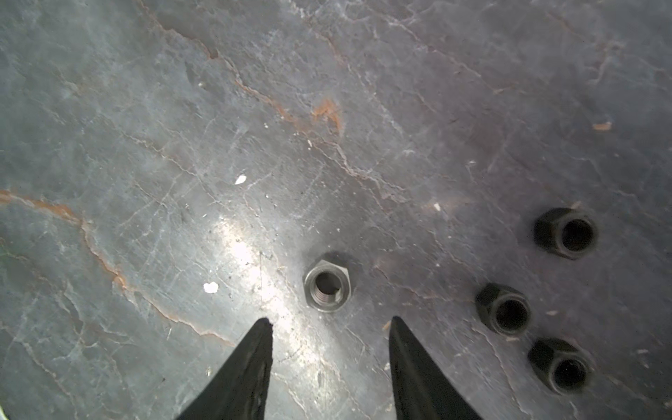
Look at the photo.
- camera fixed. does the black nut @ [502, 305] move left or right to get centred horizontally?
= left
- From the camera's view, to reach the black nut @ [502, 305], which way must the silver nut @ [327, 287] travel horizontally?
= right
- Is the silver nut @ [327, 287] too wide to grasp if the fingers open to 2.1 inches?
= No
